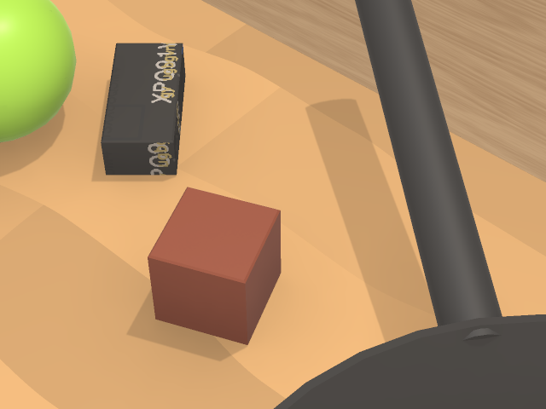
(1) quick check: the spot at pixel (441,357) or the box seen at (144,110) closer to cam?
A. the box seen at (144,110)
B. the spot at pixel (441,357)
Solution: B
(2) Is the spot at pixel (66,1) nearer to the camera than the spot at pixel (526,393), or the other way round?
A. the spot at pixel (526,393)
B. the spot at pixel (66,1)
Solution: A
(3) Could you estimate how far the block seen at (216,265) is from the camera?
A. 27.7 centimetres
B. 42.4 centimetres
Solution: B
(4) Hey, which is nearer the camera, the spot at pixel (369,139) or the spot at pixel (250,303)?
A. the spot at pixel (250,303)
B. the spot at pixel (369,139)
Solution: A
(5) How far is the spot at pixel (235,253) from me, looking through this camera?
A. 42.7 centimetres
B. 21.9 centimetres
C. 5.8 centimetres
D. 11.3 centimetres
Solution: A
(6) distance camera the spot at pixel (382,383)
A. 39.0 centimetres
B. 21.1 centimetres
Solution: A
